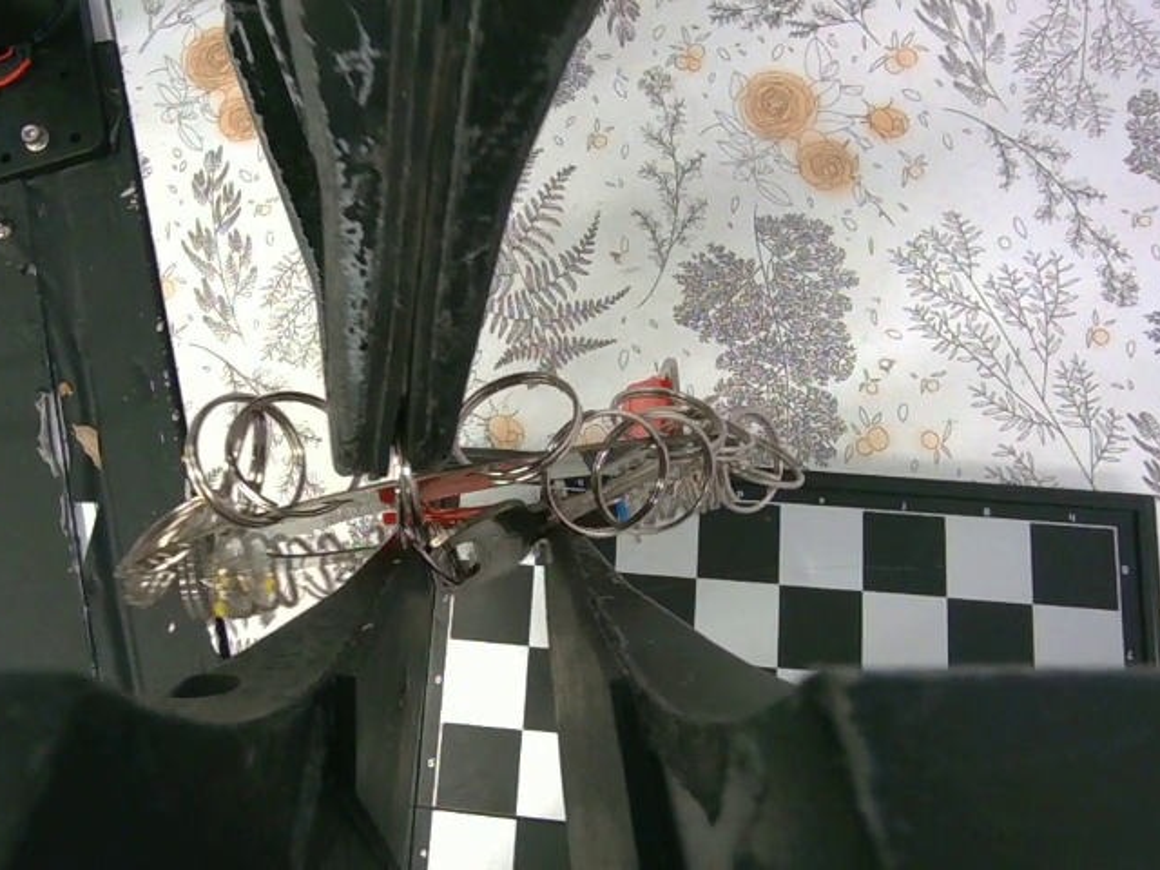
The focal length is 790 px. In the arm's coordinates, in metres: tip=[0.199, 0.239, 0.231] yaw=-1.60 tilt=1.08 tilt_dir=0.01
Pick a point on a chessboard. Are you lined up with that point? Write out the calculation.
Chessboard: at (887, 571)
Going straight down, the gripper lands at: (528, 577)
Error right in the picture ≈ 0.156 m
Error up in the picture ≈ 0.000 m
Picture right, in the arm's axes = (cos(yaw), sin(yaw)) = (cos(-1.60), sin(-1.60)) = (-0.029, -1.000)
Picture up, in the arm's axes = (-sin(yaw), cos(yaw)) = (1.000, -0.029)
Move = error right × picture right + error up × picture up = 0.156 × (-0.029, -1.000) + 0.000 × (1.000, -0.029) = (-0.005, -0.156) m
New position = tip + move = (0.199, 0.239) + (-0.005, -0.156) = (0.194, 0.083) m
Length of the move = √((-0.005)² + (-0.156)²) = 0.156 m
Lined up (within 0.02 m)? 0.156 ≥ 0.02, so no
